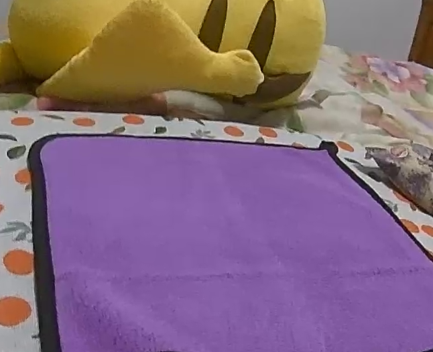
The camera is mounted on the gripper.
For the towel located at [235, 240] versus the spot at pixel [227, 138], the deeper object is the spot at pixel [227, 138].
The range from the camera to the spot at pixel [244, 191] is 15.3 inches.
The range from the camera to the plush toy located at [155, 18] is 18.0 inches.
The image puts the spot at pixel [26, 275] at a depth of 9.8 inches.
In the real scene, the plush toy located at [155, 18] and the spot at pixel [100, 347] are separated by 13.1 inches, point to point.
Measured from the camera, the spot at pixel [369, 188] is 18.0 inches away.
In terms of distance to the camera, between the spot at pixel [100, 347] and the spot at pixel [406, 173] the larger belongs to the spot at pixel [406, 173].
